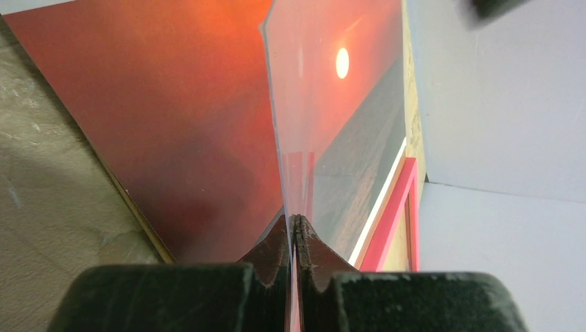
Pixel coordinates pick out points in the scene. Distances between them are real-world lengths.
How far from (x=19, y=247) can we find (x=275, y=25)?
15.6 centimetres

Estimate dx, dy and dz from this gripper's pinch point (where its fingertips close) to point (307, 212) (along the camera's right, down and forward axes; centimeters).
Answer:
(0.8, 0.6, 8.0)

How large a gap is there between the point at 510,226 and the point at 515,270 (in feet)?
0.33

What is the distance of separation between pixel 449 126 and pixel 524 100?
0.444 feet

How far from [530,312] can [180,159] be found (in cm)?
72.6

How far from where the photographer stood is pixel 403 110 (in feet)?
1.48

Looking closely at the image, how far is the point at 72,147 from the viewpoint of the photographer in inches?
3.68

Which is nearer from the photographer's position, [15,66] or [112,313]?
[112,313]

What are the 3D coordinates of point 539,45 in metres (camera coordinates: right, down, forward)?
(0.334, -0.173, 0.412)

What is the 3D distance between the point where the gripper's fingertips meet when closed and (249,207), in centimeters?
3.1

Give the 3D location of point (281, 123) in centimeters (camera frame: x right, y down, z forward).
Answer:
(-1.1, -2.9, 18.8)

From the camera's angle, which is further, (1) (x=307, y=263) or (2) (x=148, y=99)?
(2) (x=148, y=99)

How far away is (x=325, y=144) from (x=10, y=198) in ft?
0.64

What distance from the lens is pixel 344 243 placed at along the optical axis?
29.7 cm

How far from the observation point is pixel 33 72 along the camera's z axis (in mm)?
84

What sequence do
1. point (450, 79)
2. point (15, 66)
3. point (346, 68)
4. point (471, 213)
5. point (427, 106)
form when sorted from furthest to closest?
point (471, 213) → point (427, 106) → point (450, 79) → point (346, 68) → point (15, 66)

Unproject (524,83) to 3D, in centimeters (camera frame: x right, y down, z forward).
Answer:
(35.6, -13.7, 46.6)

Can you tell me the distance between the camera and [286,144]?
0.20 meters

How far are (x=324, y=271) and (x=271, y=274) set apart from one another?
1.4cm

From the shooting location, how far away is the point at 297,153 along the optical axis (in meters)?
0.21

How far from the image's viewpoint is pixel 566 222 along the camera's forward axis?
63.7cm

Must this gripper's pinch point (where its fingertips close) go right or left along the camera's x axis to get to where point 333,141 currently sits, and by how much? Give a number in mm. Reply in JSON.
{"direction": "right", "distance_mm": 32}

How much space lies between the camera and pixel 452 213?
741mm

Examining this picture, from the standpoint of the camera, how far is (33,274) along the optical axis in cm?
8.9

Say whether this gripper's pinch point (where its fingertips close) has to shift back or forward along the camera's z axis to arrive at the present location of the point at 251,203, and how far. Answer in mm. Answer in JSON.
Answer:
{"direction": "forward", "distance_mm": 19}

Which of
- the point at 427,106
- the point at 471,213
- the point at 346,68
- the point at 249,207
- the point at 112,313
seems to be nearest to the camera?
the point at 112,313

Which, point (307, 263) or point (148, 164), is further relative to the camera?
point (148, 164)
